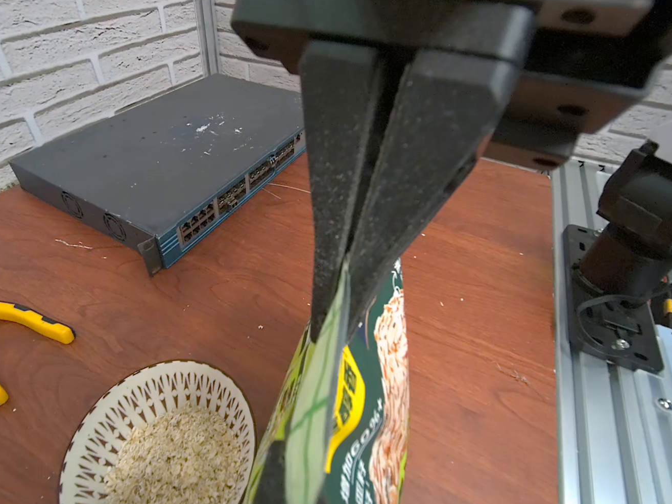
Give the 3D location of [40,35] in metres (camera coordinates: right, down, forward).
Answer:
(-0.436, -0.299, 0.454)

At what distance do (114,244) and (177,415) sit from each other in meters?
0.243

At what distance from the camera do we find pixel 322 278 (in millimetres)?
103

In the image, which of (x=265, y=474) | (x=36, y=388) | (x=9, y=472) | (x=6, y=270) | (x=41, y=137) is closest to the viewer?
(x=265, y=474)

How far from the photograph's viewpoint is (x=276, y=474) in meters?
0.068

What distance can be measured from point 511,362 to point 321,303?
312mm

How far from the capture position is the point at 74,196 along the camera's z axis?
385 mm

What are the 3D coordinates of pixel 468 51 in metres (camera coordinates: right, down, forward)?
(0.029, -0.042, 0.081)

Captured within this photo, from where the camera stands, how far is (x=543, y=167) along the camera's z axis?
0.130 meters

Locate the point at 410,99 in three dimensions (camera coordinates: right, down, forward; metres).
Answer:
(0.017, -0.034, 0.086)

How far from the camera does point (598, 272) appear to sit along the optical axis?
40.7 cm

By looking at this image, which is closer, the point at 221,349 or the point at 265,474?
the point at 265,474

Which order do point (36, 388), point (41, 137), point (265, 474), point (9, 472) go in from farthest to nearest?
point (41, 137) > point (36, 388) > point (9, 472) > point (265, 474)

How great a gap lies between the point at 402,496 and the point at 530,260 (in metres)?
0.322

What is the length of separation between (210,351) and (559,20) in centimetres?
31.2

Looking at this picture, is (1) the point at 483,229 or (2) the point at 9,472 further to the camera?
(1) the point at 483,229

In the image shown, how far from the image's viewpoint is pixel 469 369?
339 mm

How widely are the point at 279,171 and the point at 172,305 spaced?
27.0 centimetres

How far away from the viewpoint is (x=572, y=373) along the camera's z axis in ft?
1.155

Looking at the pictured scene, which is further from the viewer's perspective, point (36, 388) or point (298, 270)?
point (298, 270)

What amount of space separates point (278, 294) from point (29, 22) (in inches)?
20.36

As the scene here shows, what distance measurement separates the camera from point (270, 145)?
0.507m

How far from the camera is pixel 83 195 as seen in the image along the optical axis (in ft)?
1.250
